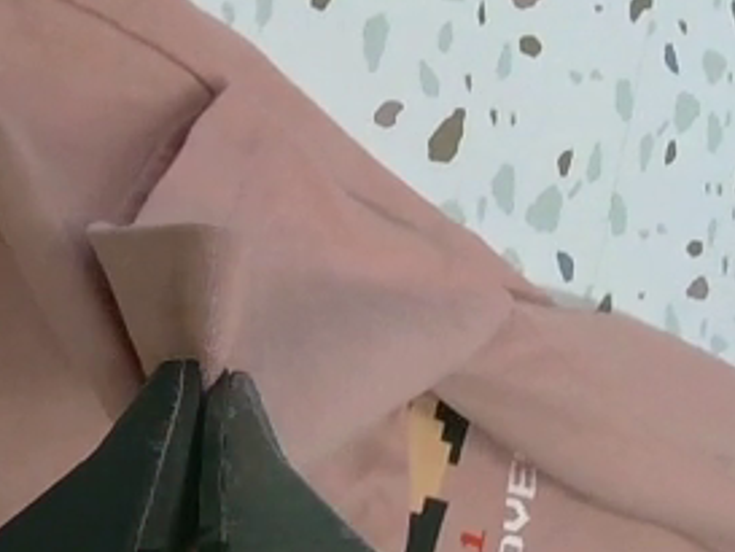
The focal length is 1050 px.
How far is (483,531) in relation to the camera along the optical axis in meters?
0.423

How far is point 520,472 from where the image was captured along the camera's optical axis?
435 millimetres

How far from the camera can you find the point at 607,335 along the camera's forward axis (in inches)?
17.50

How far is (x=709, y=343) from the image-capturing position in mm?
538

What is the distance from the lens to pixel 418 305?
351 millimetres

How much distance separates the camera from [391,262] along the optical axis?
34.4 centimetres

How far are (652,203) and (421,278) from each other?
17.8 centimetres

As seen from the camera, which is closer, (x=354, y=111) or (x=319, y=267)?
(x=319, y=267)

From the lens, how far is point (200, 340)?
0.144 meters

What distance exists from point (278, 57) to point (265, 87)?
0.075 feet

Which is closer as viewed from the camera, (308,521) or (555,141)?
(308,521)

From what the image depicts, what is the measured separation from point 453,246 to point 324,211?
2.89 inches

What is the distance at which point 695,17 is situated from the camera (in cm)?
50.1

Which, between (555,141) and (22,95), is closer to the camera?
(22,95)

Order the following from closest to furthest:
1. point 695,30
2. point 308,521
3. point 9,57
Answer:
point 308,521, point 9,57, point 695,30

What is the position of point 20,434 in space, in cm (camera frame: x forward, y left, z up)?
(27.1, 9.1, -4.2)

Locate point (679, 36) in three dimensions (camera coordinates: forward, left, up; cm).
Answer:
(49.2, -14.3, 11.1)

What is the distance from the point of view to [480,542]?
0.422 m

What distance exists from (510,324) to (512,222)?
0.044 meters

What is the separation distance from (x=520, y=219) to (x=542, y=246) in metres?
0.019

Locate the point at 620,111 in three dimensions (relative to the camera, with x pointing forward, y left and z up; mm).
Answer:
(464, -109, 72)

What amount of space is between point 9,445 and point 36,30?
10.8 centimetres

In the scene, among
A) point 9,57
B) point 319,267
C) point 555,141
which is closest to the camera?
point 9,57
